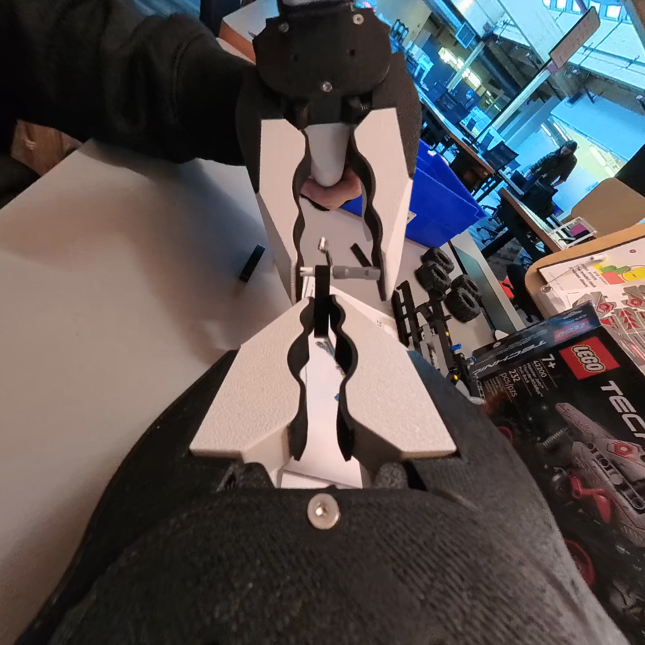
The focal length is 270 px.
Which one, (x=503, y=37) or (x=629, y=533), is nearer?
(x=629, y=533)

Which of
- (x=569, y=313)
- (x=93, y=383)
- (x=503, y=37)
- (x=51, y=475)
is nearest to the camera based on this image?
(x=51, y=475)

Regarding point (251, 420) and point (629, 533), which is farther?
point (629, 533)

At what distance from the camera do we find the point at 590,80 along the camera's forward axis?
4.780m

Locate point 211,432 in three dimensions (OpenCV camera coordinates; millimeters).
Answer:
(-28, 27, 67)

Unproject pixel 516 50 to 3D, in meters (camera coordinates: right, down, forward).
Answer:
(3.406, -4.760, 4.743)

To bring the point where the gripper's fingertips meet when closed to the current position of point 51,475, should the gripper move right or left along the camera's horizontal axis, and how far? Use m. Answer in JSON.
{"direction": "left", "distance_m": 0.115}

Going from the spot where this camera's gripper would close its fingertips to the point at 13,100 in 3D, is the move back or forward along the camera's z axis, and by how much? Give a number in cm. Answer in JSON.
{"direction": "forward", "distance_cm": 5.1}

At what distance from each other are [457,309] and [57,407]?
0.446m

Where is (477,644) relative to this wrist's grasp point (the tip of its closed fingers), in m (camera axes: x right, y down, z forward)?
(0.021, 0.058, -0.116)

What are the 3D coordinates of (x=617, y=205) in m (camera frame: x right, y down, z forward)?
(1.574, -0.624, 1.442)

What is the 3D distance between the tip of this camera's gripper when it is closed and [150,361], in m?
0.108

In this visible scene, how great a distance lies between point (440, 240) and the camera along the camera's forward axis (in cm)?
51.8

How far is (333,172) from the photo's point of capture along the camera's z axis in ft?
0.639

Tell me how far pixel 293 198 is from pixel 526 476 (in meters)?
0.144

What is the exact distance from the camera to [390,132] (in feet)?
0.474

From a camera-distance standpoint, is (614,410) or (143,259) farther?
(614,410)

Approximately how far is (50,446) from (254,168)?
163 mm

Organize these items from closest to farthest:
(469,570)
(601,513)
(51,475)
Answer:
(469,570), (51,475), (601,513)

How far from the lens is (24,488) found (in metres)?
0.109

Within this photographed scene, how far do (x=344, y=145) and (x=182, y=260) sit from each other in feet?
0.473

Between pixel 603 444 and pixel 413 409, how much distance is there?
0.260 metres

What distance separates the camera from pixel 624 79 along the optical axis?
4378 millimetres

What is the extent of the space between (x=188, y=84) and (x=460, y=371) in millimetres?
338

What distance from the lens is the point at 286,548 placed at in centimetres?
4.5

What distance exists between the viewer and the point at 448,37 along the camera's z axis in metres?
4.840

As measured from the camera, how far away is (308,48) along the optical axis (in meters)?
0.146
